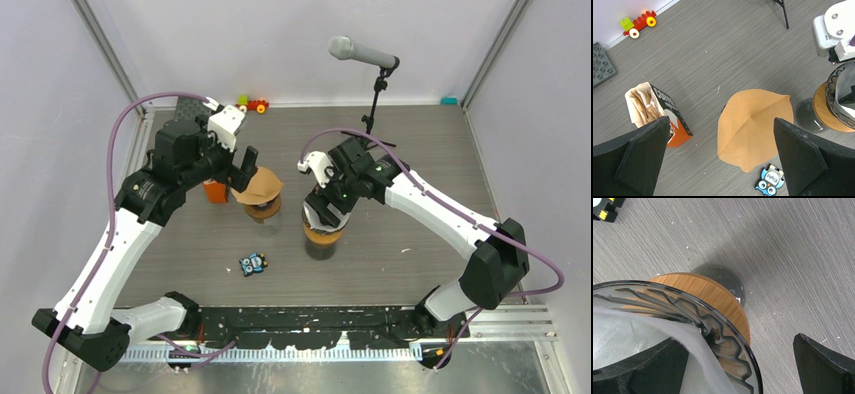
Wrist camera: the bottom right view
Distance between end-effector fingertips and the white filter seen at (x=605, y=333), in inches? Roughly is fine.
3 in
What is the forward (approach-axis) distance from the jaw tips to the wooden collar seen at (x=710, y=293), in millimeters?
16 mm
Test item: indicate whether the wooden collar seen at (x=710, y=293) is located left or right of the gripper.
left
